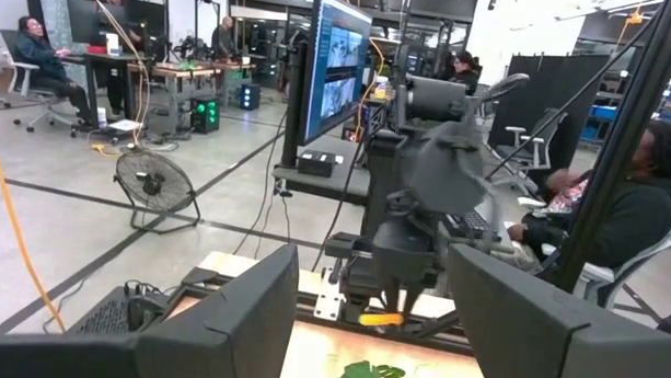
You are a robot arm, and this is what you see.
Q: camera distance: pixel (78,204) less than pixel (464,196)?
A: no
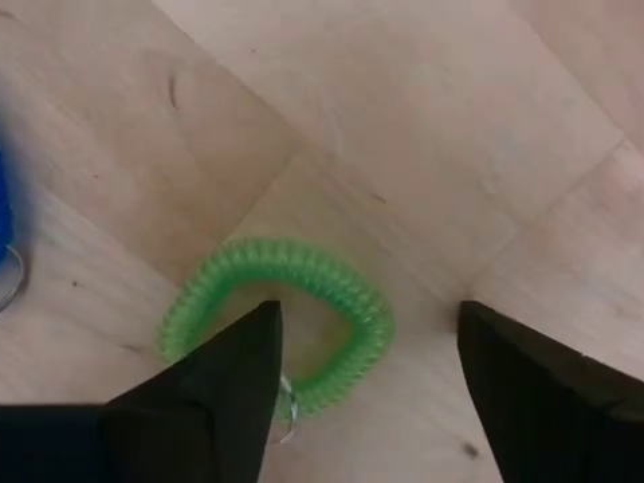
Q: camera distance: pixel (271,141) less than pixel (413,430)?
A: yes
